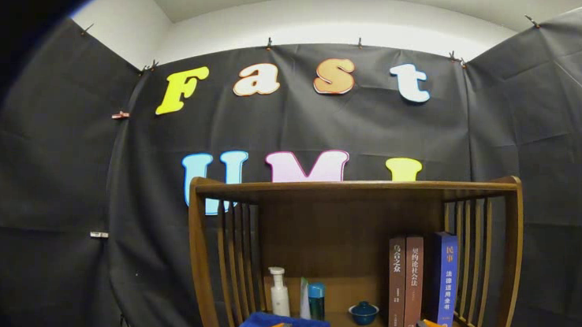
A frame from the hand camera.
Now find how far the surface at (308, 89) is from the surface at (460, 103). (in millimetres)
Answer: ~775 millimetres.
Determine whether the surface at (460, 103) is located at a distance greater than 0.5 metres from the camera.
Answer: Yep.
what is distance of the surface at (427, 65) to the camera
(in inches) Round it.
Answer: ~48 inches.
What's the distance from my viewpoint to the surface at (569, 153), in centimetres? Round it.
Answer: ~51 centimetres.
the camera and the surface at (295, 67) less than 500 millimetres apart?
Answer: Nope.
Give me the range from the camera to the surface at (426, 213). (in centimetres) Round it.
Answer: ~63 centimetres.
